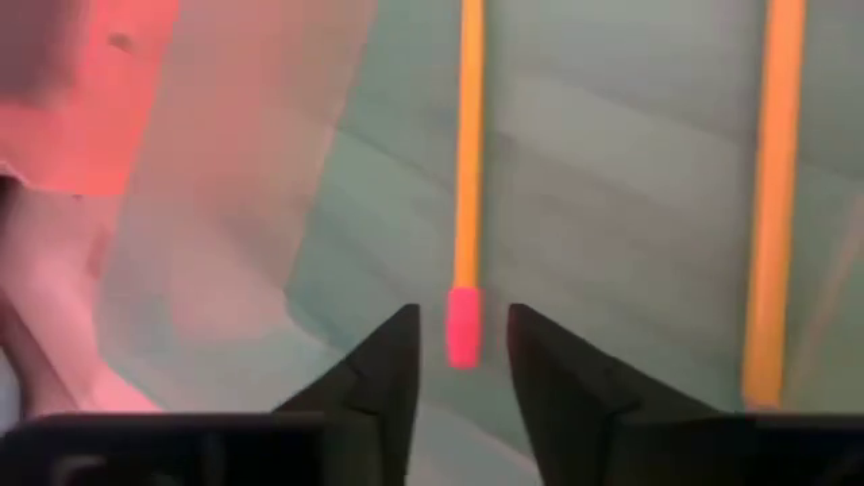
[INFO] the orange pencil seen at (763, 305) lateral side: Right
